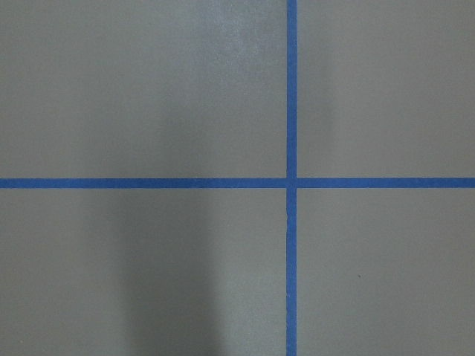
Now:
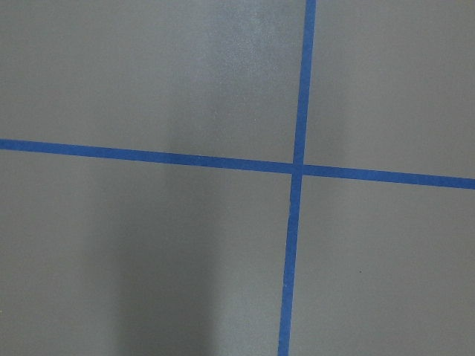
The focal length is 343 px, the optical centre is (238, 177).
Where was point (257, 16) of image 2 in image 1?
[240, 35]
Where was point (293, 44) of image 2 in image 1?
[277, 60]
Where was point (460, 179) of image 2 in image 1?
[451, 179]
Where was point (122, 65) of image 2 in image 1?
[112, 96]
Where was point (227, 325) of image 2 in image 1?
[237, 336]
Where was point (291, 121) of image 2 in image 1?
[282, 136]
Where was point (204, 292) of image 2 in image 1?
[211, 307]
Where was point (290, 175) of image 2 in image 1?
[284, 189]
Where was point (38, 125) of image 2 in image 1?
[38, 162]
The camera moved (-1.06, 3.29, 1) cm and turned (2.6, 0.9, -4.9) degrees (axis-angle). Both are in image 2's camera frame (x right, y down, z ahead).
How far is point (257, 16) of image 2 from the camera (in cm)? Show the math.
Same point in image 1: (240, 35)
Lens distortion: small
With the camera's turn undone = (240, 35) rotated by (-2.6, -0.9, 4.9) degrees = (246, 53)
Disparity in y = 53 - 16 = 37 px
Pixels from centre = 53 - 177 = -124 px
Depth = (focal length × move down - pixels from centre × move ahead) / disparity = (343 × 3.29 - (-124) × 1) / 37 = (1128.47 - (-124)) / 37 = 1252.47 / 37 = 33.9 cm
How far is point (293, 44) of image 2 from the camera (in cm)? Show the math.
Same point in image 1: (277, 60)
Lens distortion: small
With the camera's turn undone = (277, 60) rotated by (-2.6, -0.9, 4.9) degrees = (280, 81)
Disparity in y = 81 - 44 = 37 px
Pixels from centre = 81 - 177 = -96 px
Depth = (focal length × move down - pixels from centre × move ahead) / disparity = (343 × 3.29 - (-96) × 1) / 37 = (1128.47 - (-96)) / 37 = 1224.47 / 37 = 33.1 cm
